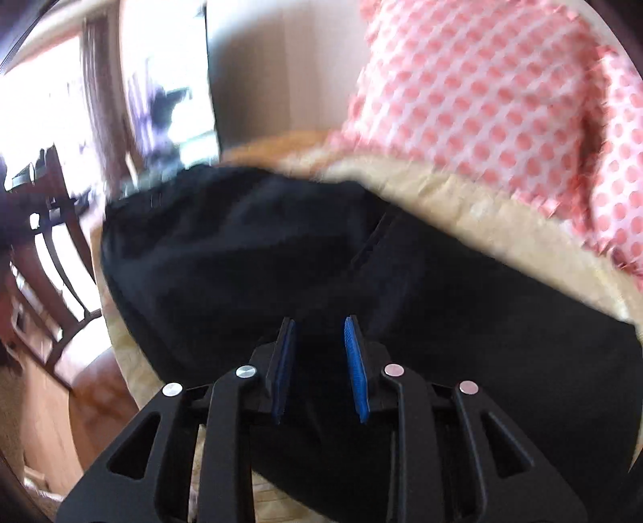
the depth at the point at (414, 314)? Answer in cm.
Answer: I'd say 14.8cm.
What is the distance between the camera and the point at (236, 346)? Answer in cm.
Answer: About 13.6cm from the camera.
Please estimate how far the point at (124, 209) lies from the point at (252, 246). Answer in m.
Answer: Roughly 0.219m in a straight line.
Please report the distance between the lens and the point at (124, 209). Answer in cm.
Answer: It's about 24.9cm away.
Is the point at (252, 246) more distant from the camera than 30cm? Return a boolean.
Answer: False
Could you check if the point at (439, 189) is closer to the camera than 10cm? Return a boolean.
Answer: False
